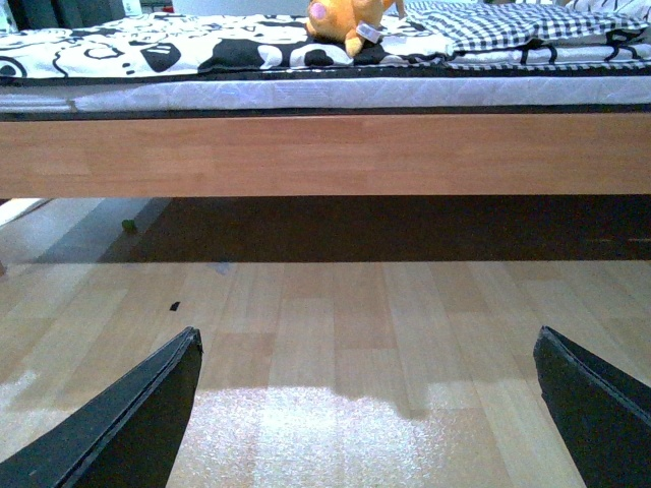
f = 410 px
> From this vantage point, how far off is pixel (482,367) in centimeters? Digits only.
81.1
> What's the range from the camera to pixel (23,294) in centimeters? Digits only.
103.9
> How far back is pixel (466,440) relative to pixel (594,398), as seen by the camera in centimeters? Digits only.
58.2
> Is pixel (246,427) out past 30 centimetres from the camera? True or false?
True
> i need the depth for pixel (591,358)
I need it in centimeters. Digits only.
8.6
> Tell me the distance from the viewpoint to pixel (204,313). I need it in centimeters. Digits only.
96.9
